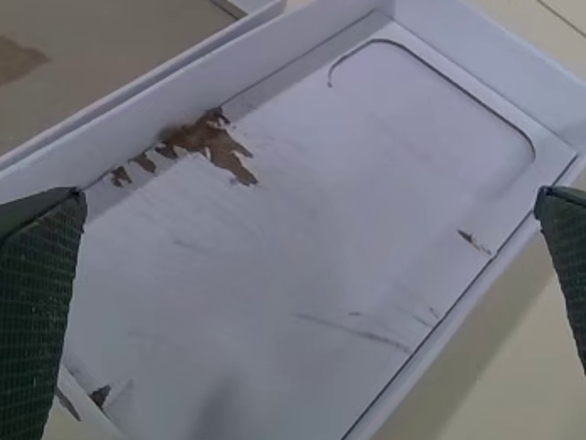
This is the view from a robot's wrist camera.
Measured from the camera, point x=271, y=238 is 19 centimetres away.
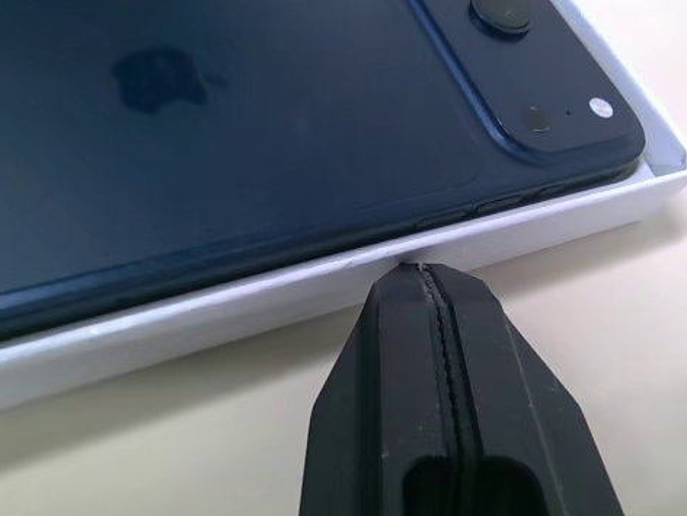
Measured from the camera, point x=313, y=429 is 7 centimetres away.
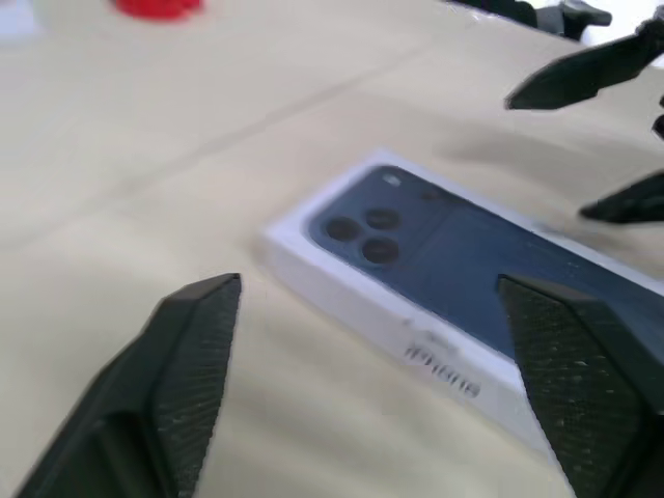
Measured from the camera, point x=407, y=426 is 15 centimetres away.
